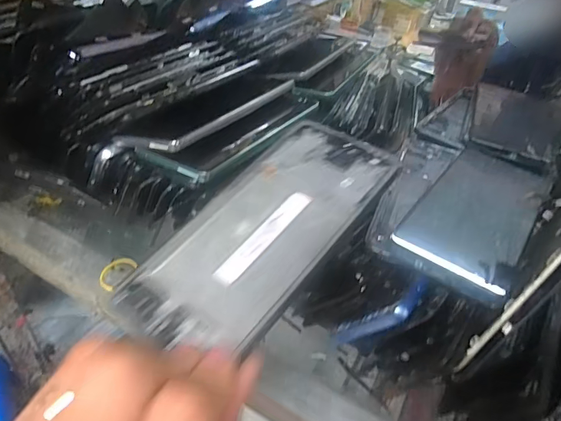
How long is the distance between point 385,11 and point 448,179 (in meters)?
1.411

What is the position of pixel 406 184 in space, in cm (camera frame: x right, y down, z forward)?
(9.6, -2.0, 32.3)

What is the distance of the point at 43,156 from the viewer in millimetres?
397

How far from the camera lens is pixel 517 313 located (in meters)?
0.230

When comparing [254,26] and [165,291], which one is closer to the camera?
[165,291]

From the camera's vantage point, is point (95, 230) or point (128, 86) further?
point (95, 230)

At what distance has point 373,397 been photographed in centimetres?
27.1

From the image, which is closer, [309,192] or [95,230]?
[309,192]

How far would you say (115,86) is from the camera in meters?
0.316

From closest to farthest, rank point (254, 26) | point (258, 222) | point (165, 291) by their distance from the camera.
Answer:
point (165, 291), point (258, 222), point (254, 26)

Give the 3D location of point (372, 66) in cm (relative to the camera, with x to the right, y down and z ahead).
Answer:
(24.5, -38.3, 112.0)

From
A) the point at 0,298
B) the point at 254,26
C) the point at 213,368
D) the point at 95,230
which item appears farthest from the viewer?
the point at 254,26

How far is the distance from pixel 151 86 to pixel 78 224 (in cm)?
13.7

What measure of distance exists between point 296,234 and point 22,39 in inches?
11.15

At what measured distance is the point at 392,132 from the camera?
41.4cm

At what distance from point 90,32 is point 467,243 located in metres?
0.400

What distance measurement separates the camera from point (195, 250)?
0.219 m

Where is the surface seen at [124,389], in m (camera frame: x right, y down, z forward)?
(-0.048, 0.055, 0.130)

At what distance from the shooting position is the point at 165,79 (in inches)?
13.62

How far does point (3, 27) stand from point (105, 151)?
6.17 inches

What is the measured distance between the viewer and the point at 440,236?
1.384 feet

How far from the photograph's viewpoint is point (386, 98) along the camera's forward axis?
0.472 meters

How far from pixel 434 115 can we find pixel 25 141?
0.389m
